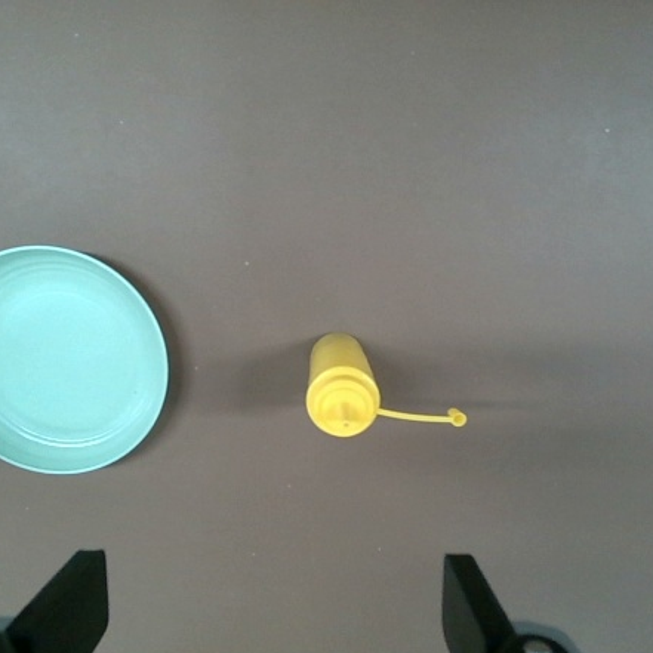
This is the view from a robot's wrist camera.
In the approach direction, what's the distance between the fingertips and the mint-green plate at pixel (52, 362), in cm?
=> 34.3 cm
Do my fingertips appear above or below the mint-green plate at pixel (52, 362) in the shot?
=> below
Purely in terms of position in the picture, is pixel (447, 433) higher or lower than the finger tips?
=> higher
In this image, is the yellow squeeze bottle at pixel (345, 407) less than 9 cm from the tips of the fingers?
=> no
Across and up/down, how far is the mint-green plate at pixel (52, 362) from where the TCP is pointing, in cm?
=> left 21.8 cm and up 1.7 cm
